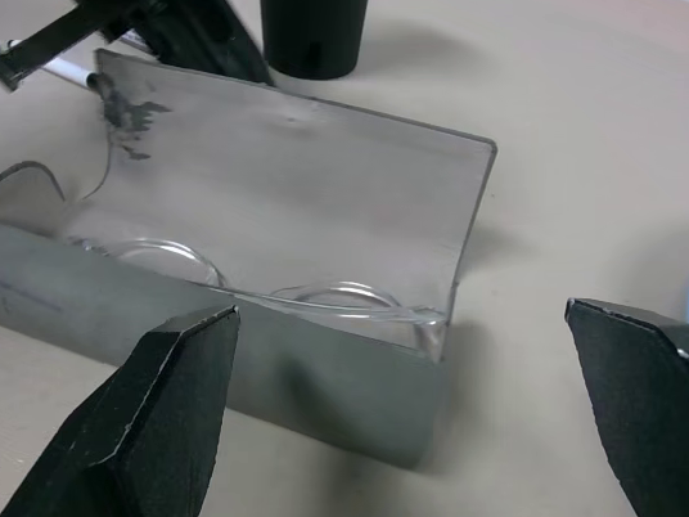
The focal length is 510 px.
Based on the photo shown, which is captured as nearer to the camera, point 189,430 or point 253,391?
point 189,430

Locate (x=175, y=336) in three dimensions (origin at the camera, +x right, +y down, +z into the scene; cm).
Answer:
(-2.6, 1.2, 7.8)

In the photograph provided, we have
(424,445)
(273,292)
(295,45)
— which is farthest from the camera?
(295,45)

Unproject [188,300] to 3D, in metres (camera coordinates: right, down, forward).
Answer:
(-0.042, 0.011, 0.136)

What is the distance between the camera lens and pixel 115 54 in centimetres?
18.2

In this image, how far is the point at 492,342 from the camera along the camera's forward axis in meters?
0.164

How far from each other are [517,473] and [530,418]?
0.72 inches

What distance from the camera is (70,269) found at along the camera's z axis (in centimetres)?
14.1

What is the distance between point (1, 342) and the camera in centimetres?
14.7

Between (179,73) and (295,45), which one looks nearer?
(179,73)

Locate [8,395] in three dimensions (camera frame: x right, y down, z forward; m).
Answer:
(-0.091, 0.037, 0.135)

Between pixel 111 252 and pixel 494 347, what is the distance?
0.445 feet

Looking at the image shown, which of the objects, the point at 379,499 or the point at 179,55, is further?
the point at 179,55

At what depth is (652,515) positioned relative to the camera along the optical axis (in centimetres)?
7.5

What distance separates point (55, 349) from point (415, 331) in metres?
0.109

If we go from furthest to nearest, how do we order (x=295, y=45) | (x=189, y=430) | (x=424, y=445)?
(x=295, y=45) > (x=424, y=445) > (x=189, y=430)

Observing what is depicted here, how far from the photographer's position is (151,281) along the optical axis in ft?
0.459

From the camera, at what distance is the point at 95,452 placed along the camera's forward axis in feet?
0.190

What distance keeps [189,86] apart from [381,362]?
0.398ft

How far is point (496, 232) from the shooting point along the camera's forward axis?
202mm

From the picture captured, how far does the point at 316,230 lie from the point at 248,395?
0.251ft

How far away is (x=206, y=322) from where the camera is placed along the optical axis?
0.088m
